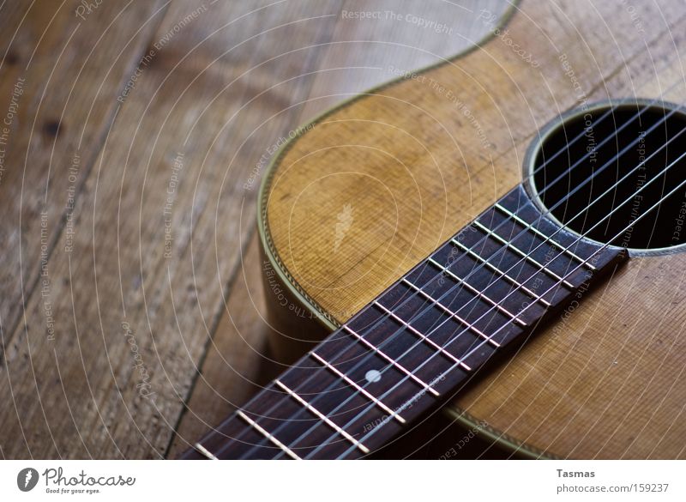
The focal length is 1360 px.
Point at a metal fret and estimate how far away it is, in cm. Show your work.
Location: (475, 293)
Edge pixels: (428, 260), (527, 323)
Apparent size = sqrt((527 - 428)^2 + (323 - 260)^2) = 117 px
Actual size: about 5.2 cm
Distance = focal length * actual size / apparent size = 1360 * 5.2 / 117 = 60.4 cm
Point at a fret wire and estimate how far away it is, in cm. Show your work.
Location: (523, 254)
Edge pixels: (473, 220), (575, 288)
Apparent size = sqrt((575 - 473)^2 + (288 - 220)^2) = 123 px
Actual size: about 5.6 cm
Distance = focal length * actual size / apparent size = 1360 * 5.6 / 123 = 61.9 cm
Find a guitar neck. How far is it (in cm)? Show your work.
Location: (418, 340)
Edge pixels: (182, 456), (576, 237)
Apparent size = sqrt((576 - 182)^2 + (456 - 237)^2) = 451 px
Actual size: about 19.6 cm
Distance = focal length * actual size / apparent size = 1360 * 19.6 / 451 = 59.1 cm
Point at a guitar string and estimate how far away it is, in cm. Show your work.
Location: (479, 268)
Edge pixels: (222, 450), (675, 110)
Apparent size = sqrt((675 - 222)^2 + (450 - 110)^2) = 566 px
Actual size: about 25.1 cm
Distance = focal length * actual size / apparent size = 1360 * 25.1 / 566 = 60.3 cm
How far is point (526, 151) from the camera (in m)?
0.668
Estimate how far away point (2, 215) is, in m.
0.726
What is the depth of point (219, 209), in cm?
75.6
